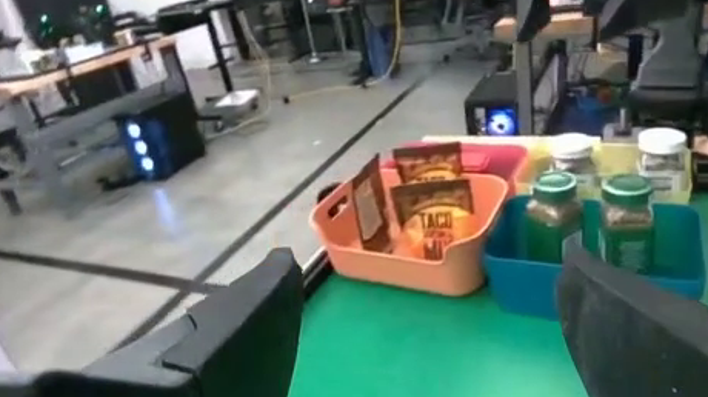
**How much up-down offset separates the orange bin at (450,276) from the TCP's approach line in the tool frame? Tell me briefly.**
8.2 in down in the wrist view.

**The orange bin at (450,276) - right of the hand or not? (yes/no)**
Yes

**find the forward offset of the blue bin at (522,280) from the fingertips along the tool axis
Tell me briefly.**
About 12.5 in, forward only.

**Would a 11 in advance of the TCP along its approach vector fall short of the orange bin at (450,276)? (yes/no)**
Yes

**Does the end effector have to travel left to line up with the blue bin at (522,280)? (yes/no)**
No

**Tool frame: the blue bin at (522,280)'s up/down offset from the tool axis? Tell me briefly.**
You need 7.4 in down.

